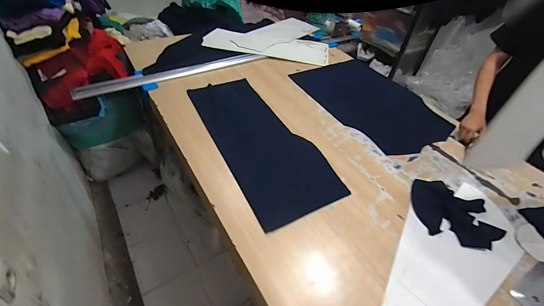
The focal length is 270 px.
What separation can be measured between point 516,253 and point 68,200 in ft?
5.47

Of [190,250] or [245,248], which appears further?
[190,250]

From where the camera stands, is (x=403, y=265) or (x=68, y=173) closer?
(x=403, y=265)

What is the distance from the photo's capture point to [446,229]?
845 mm

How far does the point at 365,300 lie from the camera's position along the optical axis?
27.25 inches

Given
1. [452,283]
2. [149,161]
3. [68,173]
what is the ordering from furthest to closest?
[149,161] > [68,173] > [452,283]

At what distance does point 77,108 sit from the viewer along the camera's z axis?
4.764ft

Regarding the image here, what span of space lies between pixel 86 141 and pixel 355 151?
1.52m

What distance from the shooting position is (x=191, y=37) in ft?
5.58

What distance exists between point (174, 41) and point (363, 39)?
171.6 cm

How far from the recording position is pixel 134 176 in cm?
187.9

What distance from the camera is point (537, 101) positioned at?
2.460 ft

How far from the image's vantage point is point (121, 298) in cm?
129.6

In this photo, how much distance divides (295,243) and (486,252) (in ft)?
1.86

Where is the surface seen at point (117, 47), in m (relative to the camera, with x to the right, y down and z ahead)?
(-0.849, -0.578, 1.482)

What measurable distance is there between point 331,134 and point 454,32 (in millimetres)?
1750

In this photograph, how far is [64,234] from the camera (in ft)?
3.24

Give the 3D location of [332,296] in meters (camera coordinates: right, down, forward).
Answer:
(0.155, 0.371, 0.697)

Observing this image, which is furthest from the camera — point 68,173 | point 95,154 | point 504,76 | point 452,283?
point 95,154

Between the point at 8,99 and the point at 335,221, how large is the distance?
1321 mm

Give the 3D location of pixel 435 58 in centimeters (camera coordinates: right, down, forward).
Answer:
(133.6, -77.2, 220.1)

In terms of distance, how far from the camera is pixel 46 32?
4.199ft

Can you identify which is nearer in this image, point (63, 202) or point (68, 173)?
point (63, 202)
